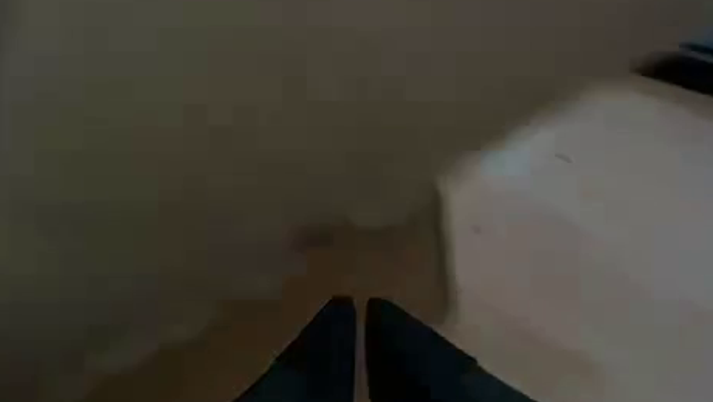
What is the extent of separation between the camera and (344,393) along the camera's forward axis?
6.5cm

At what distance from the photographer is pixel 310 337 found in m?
0.08

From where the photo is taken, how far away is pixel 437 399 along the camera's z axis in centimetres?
6.3

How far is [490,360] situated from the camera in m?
0.22

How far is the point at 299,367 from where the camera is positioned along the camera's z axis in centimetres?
6.9

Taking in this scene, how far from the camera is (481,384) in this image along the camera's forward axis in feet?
0.22
